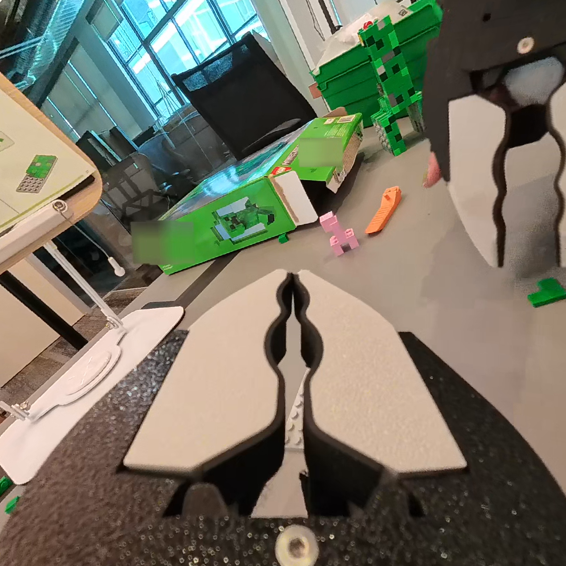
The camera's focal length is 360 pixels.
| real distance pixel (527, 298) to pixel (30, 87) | 6.7 m |
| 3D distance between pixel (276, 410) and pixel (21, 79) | 6.6 m |
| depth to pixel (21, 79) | 5.0 m |
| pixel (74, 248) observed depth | 3.7 m |
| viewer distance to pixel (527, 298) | 0.2 m |
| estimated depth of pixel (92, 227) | 3.7 m |
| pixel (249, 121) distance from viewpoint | 1.4 m |
